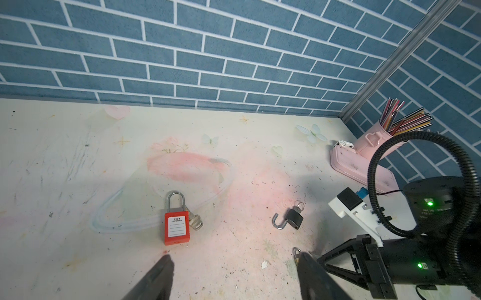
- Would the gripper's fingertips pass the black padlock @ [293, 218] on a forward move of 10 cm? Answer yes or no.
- no
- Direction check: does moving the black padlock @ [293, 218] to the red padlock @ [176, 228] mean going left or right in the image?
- left
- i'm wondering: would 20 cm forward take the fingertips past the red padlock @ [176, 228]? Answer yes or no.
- yes
